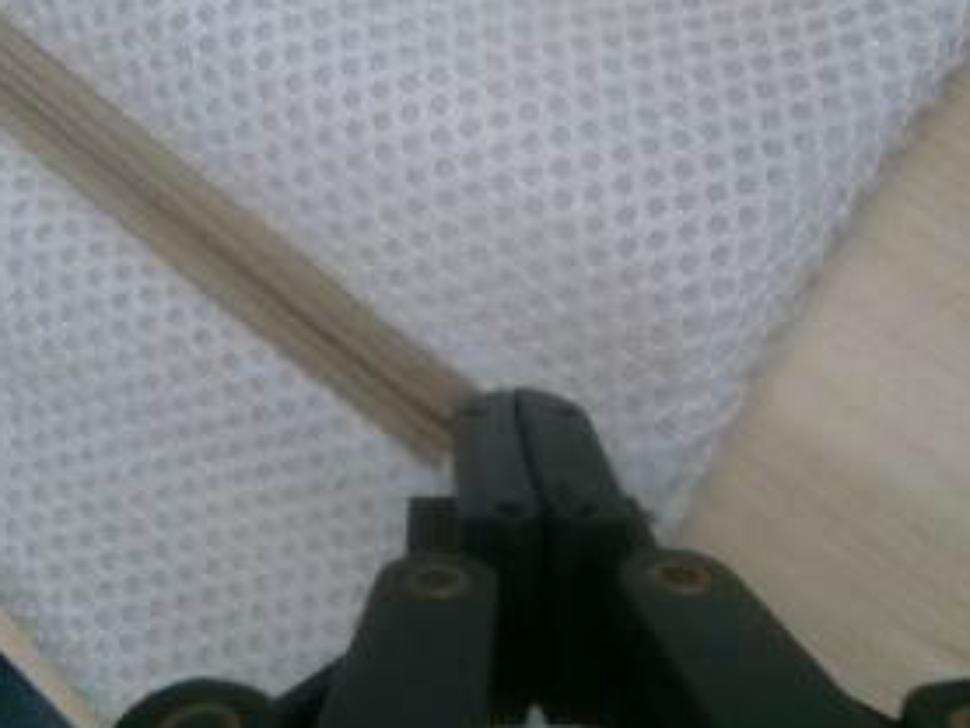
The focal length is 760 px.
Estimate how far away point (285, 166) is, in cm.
11.5
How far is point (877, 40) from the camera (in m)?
0.098
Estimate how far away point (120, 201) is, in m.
0.120
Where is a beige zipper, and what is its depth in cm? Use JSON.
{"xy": [257, 274], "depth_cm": 11.6}
